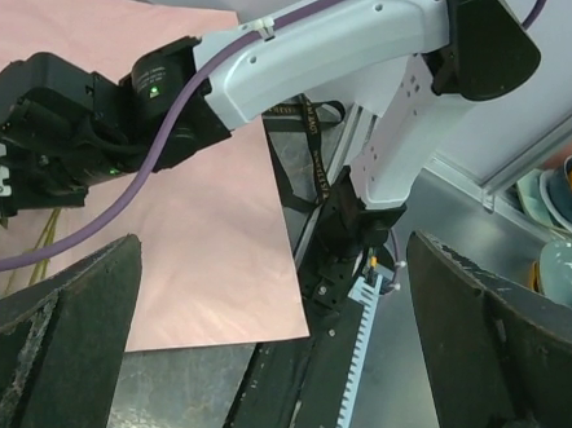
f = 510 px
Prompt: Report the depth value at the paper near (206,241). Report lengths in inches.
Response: 24.4

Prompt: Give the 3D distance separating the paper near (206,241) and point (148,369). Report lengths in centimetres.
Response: 16.3

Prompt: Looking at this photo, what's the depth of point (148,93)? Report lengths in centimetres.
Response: 37.1

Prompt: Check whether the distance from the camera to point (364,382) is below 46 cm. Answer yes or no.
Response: No.

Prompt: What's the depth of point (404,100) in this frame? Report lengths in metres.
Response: 0.466

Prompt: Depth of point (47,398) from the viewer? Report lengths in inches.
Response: 3.5

